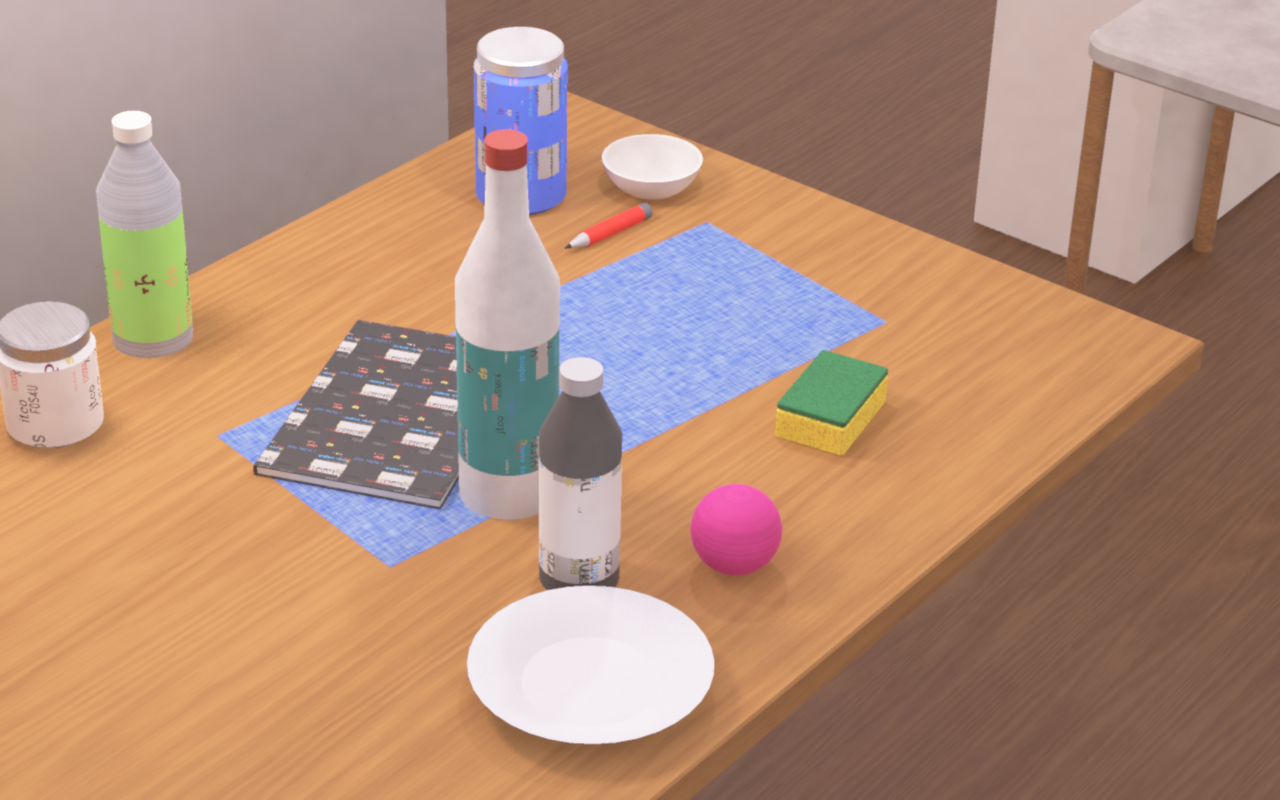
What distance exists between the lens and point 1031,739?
2.750m

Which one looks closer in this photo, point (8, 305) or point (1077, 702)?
point (8, 305)

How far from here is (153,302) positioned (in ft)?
6.818

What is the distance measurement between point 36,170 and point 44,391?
1.151 ft

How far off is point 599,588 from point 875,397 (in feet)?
1.096

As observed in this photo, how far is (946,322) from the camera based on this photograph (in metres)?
2.179

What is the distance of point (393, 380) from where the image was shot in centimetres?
206.9

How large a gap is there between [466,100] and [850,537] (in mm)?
2164

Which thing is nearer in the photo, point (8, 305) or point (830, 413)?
point (830, 413)

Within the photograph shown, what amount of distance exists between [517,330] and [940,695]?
1.117 m

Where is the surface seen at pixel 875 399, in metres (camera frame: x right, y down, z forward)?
(0.187, 0.000, 2.046)

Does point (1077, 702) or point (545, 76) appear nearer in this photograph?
point (545, 76)

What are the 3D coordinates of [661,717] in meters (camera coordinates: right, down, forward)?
(0.014, 0.213, 1.723)

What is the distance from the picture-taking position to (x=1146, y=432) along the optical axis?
3243 mm

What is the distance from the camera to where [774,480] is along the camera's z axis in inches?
77.98

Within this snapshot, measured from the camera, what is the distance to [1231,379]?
131.90 inches

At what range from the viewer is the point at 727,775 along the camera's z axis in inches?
105.97
